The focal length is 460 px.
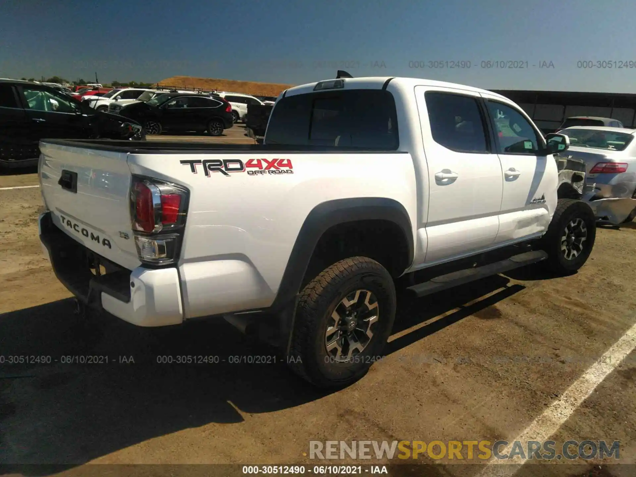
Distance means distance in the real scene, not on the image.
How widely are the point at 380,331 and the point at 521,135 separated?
2.59 metres

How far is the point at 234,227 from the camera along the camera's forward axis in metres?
2.32

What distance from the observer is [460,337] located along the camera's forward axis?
3.90 meters

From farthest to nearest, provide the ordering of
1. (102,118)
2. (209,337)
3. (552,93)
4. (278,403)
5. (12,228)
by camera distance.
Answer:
1. (552,93)
2. (102,118)
3. (12,228)
4. (209,337)
5. (278,403)

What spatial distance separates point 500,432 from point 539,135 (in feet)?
10.3

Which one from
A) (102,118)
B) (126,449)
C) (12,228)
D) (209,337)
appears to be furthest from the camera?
(102,118)

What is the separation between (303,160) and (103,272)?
178 cm

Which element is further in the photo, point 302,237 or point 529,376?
point 529,376

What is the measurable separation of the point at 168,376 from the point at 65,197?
136 cm

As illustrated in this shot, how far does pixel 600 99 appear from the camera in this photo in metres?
22.5

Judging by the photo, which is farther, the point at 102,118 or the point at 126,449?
the point at 102,118

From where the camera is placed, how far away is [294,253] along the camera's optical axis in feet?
8.43

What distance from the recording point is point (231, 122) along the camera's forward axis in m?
19.5

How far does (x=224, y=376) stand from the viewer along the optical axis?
3.21m

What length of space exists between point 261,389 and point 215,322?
0.65 m

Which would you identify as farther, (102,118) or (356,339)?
(102,118)

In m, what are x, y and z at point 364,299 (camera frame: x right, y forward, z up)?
(0.31, 3.04, -0.40)

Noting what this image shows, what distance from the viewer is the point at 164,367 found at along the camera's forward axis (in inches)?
129

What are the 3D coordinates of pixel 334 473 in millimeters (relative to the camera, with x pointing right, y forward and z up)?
(85, 2420, -1237)

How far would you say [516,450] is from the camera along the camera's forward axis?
8.61ft

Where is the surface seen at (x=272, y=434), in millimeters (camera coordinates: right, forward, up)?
(-265, 2658, -1131)

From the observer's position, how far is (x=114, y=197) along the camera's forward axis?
7.67ft

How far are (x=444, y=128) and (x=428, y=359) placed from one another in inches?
70.4
